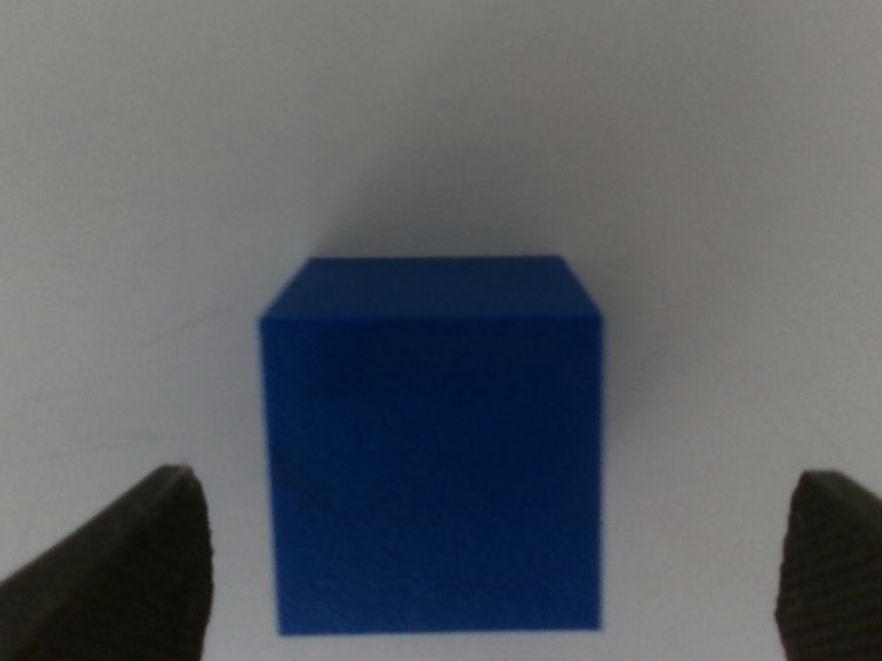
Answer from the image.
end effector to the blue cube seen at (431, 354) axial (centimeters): 2.4
